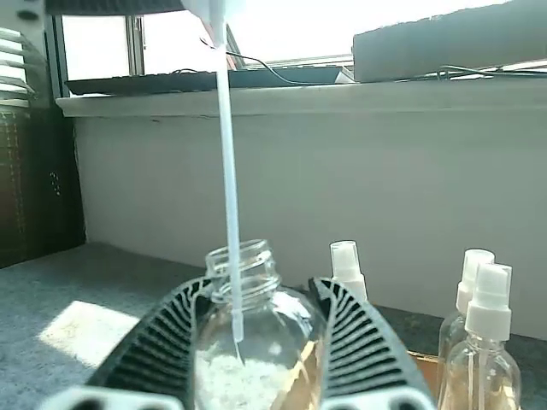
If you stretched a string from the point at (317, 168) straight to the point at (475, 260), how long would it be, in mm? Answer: approximately 257 millimetres
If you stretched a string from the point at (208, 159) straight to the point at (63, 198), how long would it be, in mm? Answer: approximately 315 millimetres
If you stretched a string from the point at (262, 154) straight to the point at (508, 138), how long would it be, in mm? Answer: approximately 275 millimetres
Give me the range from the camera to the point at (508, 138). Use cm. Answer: approximately 37.6 centimetres
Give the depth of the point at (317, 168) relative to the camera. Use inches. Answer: approximately 18.5 inches
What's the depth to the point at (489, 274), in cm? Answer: approximately 21.8 centimetres
